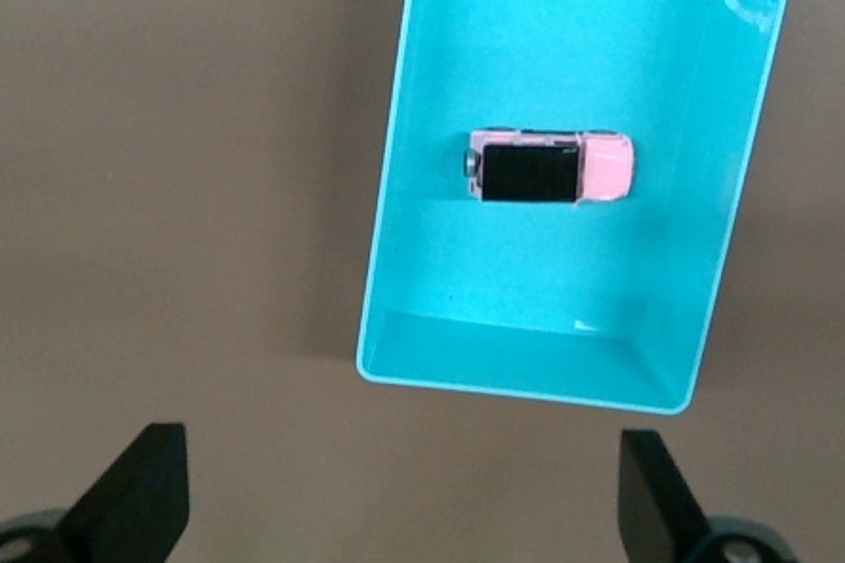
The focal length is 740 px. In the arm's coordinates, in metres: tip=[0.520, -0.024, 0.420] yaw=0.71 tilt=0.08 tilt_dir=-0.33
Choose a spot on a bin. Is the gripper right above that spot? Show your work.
Bin: pixel (510, 352)
Spot straight below the gripper: (416, 149)
Offset right in the picture ~ 0.069 m
Offset up in the picture ~ -0.152 m
Picture right, in the arm's axes = (cos(yaw), sin(yaw)) = (cos(0.71), sin(0.71)) = (0.758, 0.652)
Picture up, in the arm's axes = (-sin(yaw), cos(yaw)) = (-0.652, 0.758)
Move = offset right * picture right + offset up * picture up = 0.069 * (0.758, 0.652) + (-0.152) * (-0.652, 0.758) = (0.151, -0.070) m
New position = tip + move = (0.520, -0.024) + (0.151, -0.070) = (0.671, -0.094) m
Distance to move = sqrt(0.151**2 + (-0.070)**2) = 0.166 m
Lined up (within 0.02 m)? 0.166 >= 0.02, so no
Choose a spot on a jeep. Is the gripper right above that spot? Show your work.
Jeep: pixel (552, 166)
Spot straight below the gripper: (416, 149)
Offset right in the picture ~ 0.099 m
Offset up in the picture ~ -0.009 m
Picture right, in the arm's axes = (cos(yaw), sin(yaw)) = (cos(0.71), sin(0.71)) = (0.758, 0.652)
Picture up, in the arm's axes = (-sin(yaw), cos(yaw)) = (-0.652, 0.758)
Move = offset right * picture right + offset up * picture up = 0.099 * (0.758, 0.652) + (-0.009) * (-0.652, 0.758) = (0.081, 0.058) m
New position = tip + move = (0.520, -0.024) + (0.081, 0.058) = (0.601, 0.034) m
Distance to move = sqrt(0.081**2 + 0.058**2) = 0.100 m
Lined up (within 0.02 m)? 0.100 >= 0.02, so no
